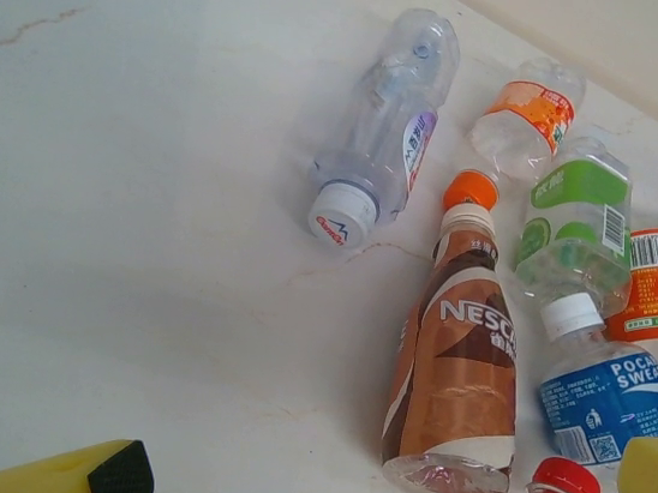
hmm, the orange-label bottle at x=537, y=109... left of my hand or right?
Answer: right
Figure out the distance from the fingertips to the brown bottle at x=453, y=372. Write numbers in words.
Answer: eleven centimetres
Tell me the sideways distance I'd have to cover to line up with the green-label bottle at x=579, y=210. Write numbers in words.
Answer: twelve centimetres to the right
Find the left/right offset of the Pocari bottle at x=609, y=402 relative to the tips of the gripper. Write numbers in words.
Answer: eleven centimetres to the right
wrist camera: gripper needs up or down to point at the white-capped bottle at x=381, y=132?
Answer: up
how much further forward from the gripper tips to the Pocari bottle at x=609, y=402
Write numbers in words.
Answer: twelve centimetres
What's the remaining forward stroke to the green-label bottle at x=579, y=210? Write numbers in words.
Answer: twenty-one centimetres
